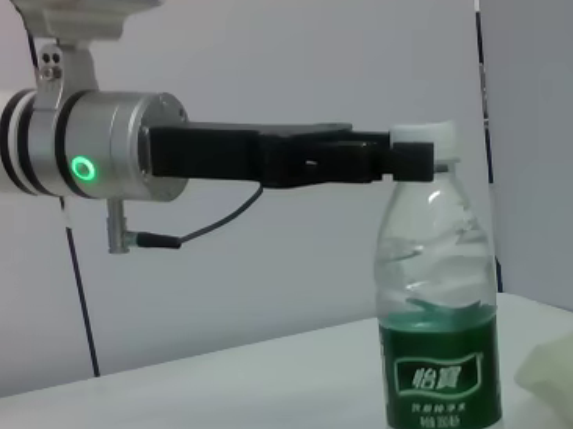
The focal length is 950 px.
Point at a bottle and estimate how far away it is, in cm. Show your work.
Position in the image: (434, 266)
Opposite edges: (379, 321), (495, 313)
Apparent span = sqrt((495 - 379)^2 + (321 - 313)^2) = 116 px
Actual span: about 5.7 cm
Distance = focal length * actual span / apparent span = 950 * 5.7 / 116 = 46.7 cm
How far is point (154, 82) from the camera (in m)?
0.82
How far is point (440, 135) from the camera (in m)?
0.45
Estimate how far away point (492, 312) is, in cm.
46.5
